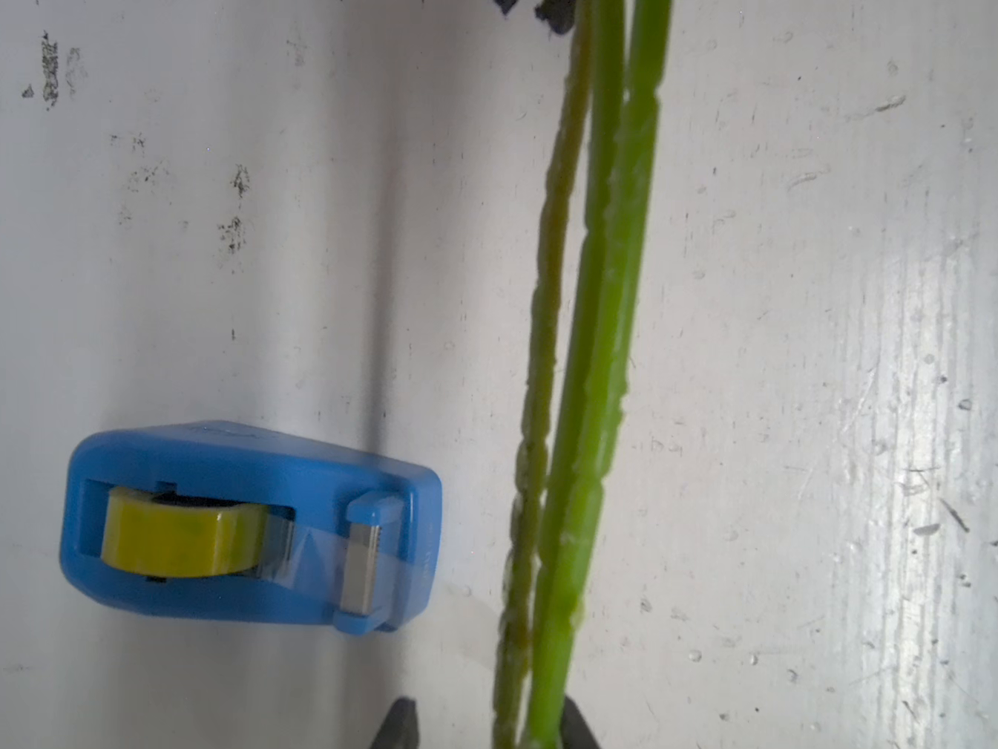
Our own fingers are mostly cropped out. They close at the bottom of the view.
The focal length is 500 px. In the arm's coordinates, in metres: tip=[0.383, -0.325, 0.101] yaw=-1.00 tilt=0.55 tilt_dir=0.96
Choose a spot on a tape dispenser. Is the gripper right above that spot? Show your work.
Tape dispenser: pixel (246, 532)
Going straight down, the gripper lands at: (533, 595)
Error right in the picture: about -0.083 m
Error up in the picture: about 0.025 m
Picture right, in the arm's axes = (cos(yaw), sin(yaw)) = (cos(-1.00), sin(-1.00)) = (0.540, -0.841)
Picture up, in the arm's axes = (-sin(yaw), cos(yaw)) = (0.841, 0.540)
Move = error right * picture right + error up * picture up = -0.083 * (0.540, -0.841) + 0.025 * (0.841, 0.540) = (-0.024, 0.083) m
Target = tip + move = (0.383, -0.325) + (-0.024, 0.083) = (0.359, -0.242) m
Length of the move = sqrt((-0.024)^2 + 0.083^2) = 0.086 m
Lined up (within 0.02 m)? 0.086 >= 0.02, so no
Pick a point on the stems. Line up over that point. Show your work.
Stems: pixel (585, 385)
Going straight down, the gripper lands at: (533, 595)
Error right in the picture: about 0.021 m
Error up in the picture: about 0.057 m
Picture right, in the arm's axes = (cos(yaw), sin(yaw)) = (cos(-1.00), sin(-1.00)) = (0.540, -0.841)
Picture up, in the arm's axes = (-sin(yaw), cos(yaw)) = (0.841, 0.540)
Move = error right * picture right + error up * picture up = 0.021 * (0.540, -0.841) + 0.057 * (0.841, 0.540) = (0.059, 0.013) m
Target = tip + move = (0.383, -0.325) + (0.059, 0.013) = (0.442, -0.312) m
Length of the move = sqrt(0.059^2 + 0.013^2) = 0.060 m
Lined up already (within 0.02 m)? 0.060 >= 0.02, so no
